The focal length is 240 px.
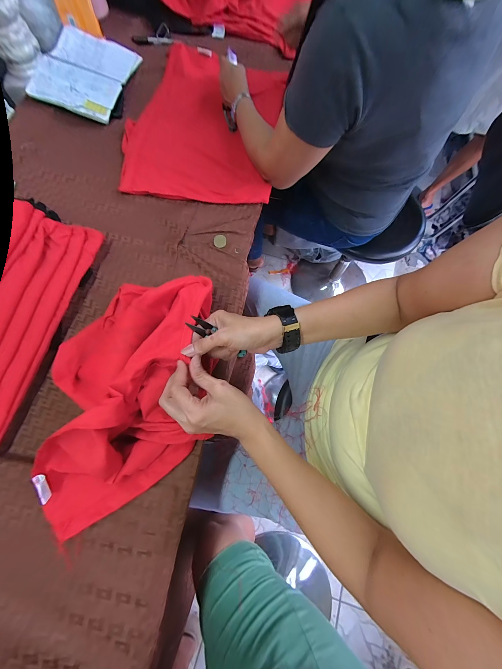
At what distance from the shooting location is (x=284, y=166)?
0.48 metres

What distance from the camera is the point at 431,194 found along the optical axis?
1279 millimetres

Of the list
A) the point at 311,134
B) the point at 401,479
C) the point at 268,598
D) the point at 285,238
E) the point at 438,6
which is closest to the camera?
the point at 401,479

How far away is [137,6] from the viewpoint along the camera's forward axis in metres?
0.67

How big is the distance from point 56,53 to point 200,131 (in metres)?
0.41

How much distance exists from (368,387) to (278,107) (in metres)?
0.83

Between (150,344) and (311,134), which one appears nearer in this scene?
(150,344)

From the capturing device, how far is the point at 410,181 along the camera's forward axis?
20.16 inches

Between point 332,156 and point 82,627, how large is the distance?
33.03 inches

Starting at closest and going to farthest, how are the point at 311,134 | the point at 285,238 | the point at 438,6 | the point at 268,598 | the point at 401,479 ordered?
the point at 401,479 → the point at 438,6 → the point at 311,134 → the point at 268,598 → the point at 285,238

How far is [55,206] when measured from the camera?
51.0 cm

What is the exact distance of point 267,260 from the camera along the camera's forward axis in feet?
4.00

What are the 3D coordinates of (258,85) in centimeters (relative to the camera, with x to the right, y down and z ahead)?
(2.2, -70.0, 66.7)

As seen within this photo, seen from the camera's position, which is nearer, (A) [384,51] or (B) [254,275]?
(A) [384,51]

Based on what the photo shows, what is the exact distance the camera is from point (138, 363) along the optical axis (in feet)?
1.04

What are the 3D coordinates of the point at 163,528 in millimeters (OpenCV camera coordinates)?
(-124, 274, 335)

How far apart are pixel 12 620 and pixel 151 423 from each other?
28.9 centimetres

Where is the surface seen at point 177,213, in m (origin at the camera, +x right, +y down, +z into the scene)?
(-0.161, -0.265, 0.521)

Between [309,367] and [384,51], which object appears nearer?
[384,51]

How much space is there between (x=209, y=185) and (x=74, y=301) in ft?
1.24

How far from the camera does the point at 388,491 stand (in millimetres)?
233

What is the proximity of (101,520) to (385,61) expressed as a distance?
71.8 centimetres

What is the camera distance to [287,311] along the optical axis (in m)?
0.34
